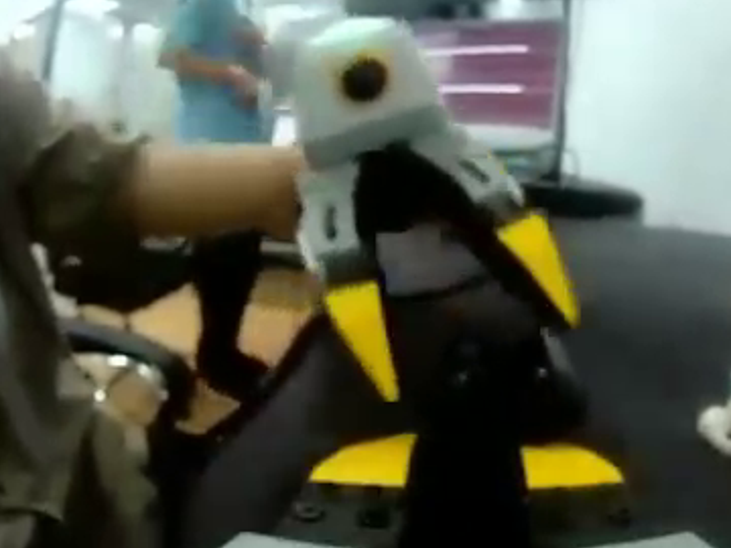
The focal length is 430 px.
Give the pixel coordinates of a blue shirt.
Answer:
(216, 37)

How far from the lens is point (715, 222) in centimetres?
75.0

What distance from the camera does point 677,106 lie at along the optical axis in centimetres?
89.5

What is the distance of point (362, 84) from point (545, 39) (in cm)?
61.5

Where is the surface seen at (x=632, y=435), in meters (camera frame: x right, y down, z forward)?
(0.096, 0.064, 0.131)

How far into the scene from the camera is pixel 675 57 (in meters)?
0.870

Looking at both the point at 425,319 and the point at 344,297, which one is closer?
the point at 344,297

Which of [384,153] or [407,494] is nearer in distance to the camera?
[407,494]

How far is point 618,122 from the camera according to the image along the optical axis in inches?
52.58

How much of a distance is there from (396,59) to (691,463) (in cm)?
21.1

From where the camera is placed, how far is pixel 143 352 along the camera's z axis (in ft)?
1.561

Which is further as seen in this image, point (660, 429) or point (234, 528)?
point (660, 429)

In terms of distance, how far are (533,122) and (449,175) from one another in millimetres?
552

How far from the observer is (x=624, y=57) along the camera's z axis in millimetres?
1227

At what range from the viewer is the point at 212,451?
137 mm

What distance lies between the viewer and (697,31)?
0.729 metres

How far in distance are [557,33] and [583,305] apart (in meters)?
0.579

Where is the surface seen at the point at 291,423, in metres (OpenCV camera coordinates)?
(-0.030, 0.056, 0.155)
